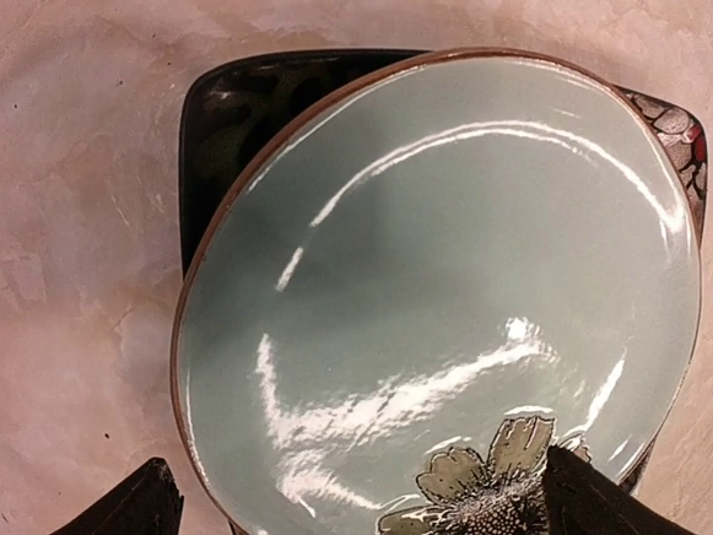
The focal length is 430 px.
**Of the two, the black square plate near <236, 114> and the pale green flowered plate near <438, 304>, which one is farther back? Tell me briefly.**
Looks like the pale green flowered plate.

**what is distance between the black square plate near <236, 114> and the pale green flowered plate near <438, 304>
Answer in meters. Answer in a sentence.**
They're about 0.078 m apart.

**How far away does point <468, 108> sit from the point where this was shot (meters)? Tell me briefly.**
Depth: 0.104 m.

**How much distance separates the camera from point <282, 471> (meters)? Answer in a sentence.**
That's 0.123 m.

